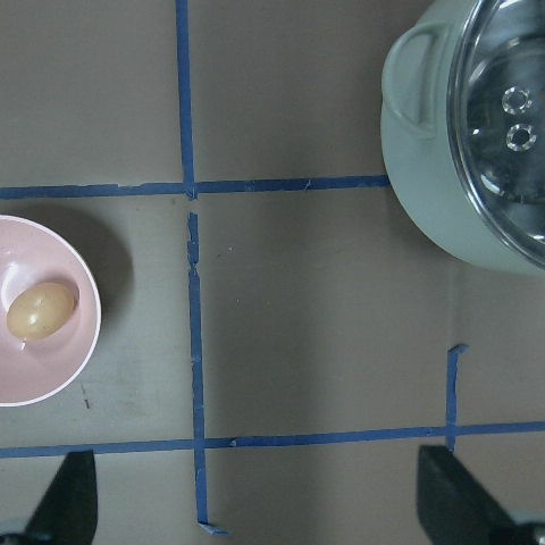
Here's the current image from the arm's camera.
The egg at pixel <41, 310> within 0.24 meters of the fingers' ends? No
